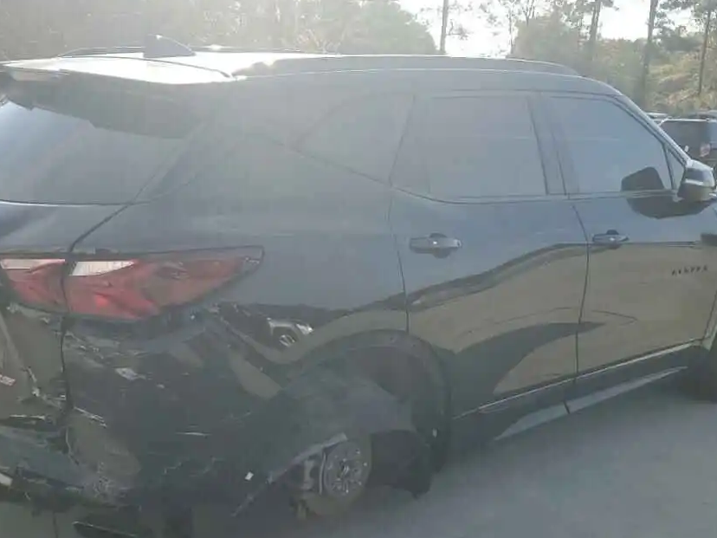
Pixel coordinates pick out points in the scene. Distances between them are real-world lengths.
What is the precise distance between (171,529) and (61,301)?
2.66 feet

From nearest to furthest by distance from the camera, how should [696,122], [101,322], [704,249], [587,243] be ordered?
[101,322], [587,243], [704,249], [696,122]

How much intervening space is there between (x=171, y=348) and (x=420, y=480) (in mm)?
1350

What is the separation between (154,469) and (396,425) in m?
0.98

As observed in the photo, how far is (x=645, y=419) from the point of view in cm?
519

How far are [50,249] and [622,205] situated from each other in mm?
2780

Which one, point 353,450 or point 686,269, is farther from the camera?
point 686,269

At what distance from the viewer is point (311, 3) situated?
47579 mm

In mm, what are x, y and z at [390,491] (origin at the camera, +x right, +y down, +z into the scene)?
(137, 964, 4069)

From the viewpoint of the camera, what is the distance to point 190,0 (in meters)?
52.1

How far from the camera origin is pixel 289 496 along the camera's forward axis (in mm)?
3292

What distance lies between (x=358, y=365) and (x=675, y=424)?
250 centimetres

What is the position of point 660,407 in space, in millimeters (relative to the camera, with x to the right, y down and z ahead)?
(1716, 790, 5406)

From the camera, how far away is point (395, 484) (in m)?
3.74

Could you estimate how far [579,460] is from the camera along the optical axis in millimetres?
4540

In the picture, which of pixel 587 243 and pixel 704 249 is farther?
pixel 704 249

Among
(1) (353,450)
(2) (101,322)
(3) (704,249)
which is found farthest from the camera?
(3) (704,249)

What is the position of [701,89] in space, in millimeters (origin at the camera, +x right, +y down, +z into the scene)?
(23171, -12049, 65530)

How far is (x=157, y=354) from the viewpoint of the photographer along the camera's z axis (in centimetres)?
272

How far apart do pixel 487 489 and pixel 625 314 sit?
1096mm

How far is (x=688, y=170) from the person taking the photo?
489cm

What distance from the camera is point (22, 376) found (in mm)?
2796
